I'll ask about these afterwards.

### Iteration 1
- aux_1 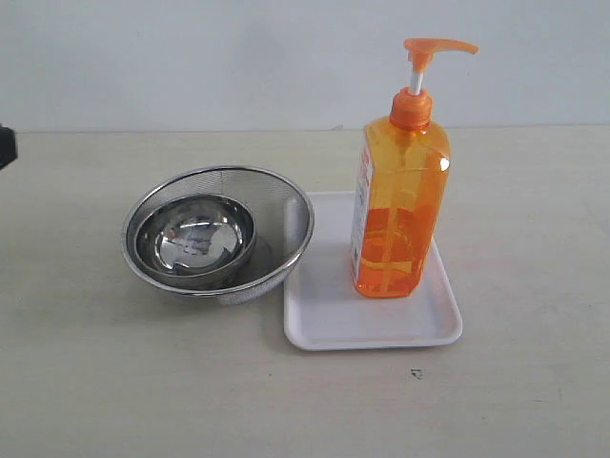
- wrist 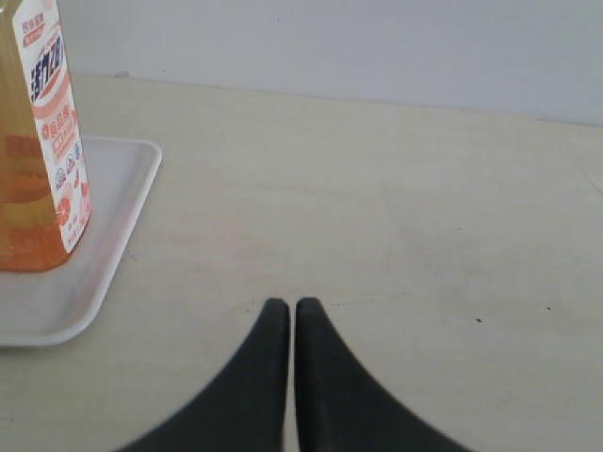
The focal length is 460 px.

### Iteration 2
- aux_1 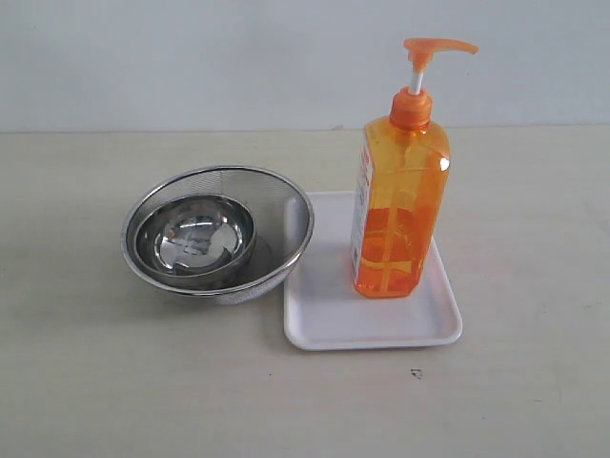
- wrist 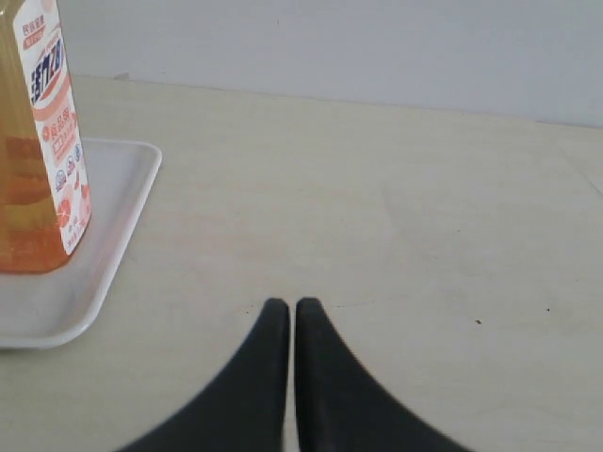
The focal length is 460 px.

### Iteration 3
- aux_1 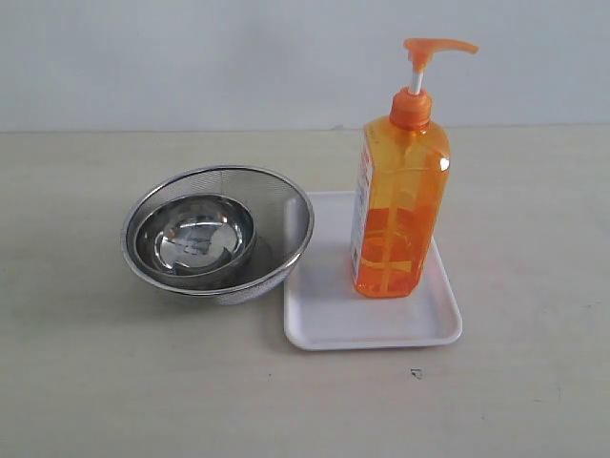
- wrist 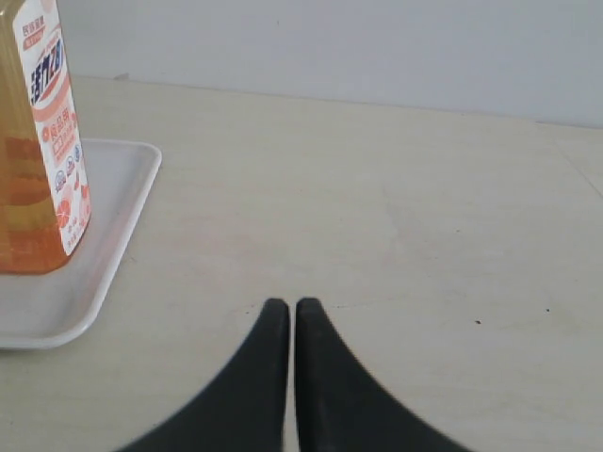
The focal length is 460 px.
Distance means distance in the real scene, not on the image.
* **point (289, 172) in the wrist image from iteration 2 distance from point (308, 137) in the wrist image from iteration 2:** 0.09 m
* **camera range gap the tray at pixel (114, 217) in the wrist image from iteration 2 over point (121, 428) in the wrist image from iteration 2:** 0.15 m
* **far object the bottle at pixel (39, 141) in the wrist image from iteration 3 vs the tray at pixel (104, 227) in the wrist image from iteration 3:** the tray
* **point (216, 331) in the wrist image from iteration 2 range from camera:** 0.32 m
